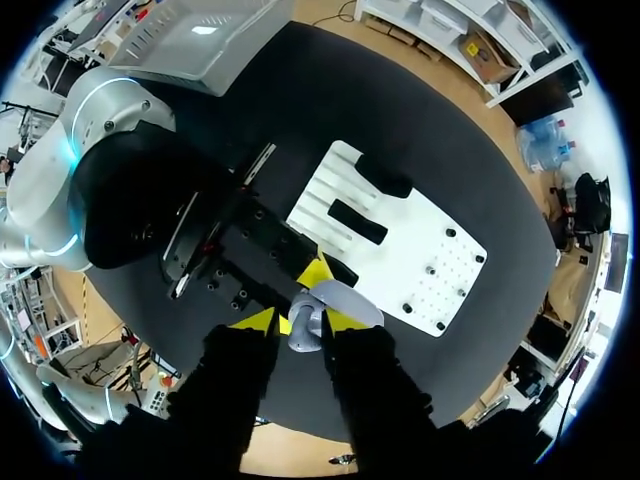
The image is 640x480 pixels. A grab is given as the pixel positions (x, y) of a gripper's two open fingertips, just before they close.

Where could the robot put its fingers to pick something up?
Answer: [[344, 236], [362, 205]]

